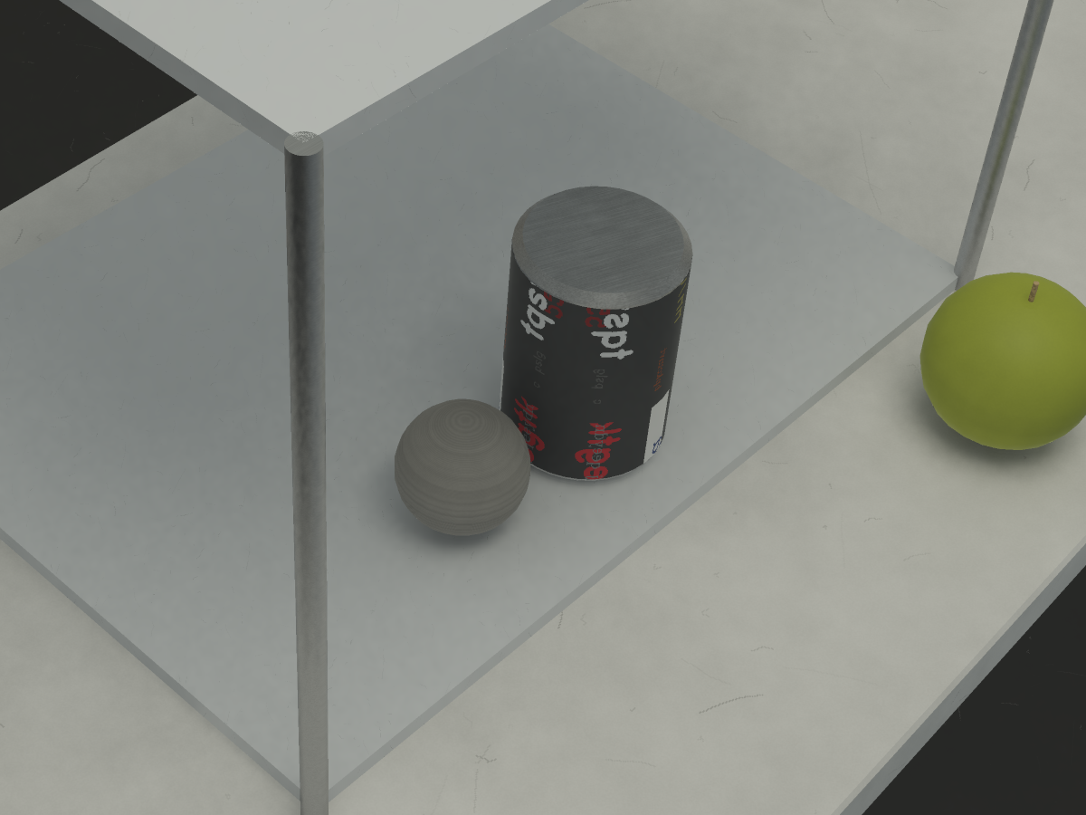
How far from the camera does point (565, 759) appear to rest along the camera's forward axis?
32.47 inches

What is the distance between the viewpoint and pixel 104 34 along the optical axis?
255.9cm

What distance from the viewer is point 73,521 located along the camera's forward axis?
0.881 m

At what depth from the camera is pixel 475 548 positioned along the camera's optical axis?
88.6 centimetres

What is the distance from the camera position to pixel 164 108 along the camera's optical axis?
2.468m

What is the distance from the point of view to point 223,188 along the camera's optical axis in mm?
1036

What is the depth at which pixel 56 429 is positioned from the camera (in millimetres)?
917

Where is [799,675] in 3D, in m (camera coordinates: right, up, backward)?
(0.104, -0.109, -0.861)

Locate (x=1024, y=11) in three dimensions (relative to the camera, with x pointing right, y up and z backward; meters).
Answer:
(0.274, 0.225, -1.205)

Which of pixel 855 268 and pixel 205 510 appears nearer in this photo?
pixel 205 510

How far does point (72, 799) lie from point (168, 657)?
0.069 meters

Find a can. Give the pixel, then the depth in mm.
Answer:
(594, 330), 848 mm

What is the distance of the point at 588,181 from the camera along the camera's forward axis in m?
1.059

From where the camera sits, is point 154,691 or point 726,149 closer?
point 154,691

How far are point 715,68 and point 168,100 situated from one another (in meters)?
1.444

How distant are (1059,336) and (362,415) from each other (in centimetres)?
30.5

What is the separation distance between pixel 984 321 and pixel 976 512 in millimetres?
85

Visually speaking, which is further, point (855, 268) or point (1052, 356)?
point (855, 268)
